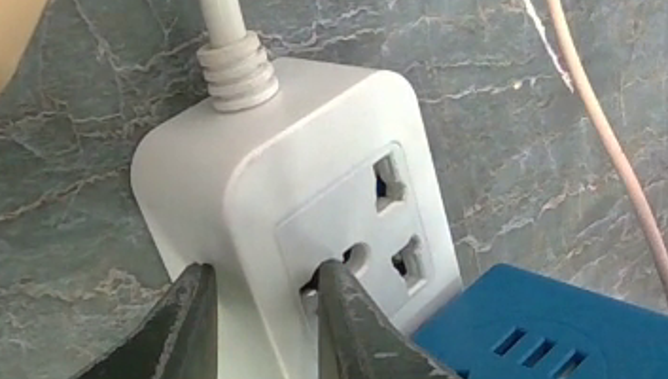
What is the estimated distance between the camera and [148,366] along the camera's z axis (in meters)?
0.095

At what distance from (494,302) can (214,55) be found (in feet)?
0.252

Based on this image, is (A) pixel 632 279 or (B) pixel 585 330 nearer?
(B) pixel 585 330

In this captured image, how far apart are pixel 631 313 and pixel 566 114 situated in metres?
0.102

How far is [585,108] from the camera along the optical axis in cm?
25.5

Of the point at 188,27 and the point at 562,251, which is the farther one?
the point at 562,251

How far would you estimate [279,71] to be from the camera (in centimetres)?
15.9

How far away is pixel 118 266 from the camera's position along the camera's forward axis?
0.157 meters

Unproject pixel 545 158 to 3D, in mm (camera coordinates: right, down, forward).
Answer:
(62, -9, 247)

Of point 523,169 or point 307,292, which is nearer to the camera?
point 307,292

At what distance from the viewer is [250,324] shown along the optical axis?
0.483 ft

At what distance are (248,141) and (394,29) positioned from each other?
0.068 m

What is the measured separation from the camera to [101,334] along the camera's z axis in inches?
6.17

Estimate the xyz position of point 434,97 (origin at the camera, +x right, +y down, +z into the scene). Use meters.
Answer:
(0.025, -0.023, 0.208)

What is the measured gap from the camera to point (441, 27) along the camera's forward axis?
0.205 meters

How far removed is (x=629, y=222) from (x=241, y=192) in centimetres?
19.3

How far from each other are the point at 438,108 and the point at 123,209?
0.295 feet

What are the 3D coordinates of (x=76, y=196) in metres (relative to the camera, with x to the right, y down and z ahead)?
(-0.048, 0.001, 0.148)

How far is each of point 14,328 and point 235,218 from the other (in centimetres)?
4.7

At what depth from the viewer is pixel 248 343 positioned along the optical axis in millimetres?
152

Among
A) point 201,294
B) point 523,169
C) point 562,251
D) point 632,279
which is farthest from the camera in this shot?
point 632,279

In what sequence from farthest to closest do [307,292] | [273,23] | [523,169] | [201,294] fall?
[523,169], [273,23], [307,292], [201,294]

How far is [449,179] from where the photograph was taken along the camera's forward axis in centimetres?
21.9
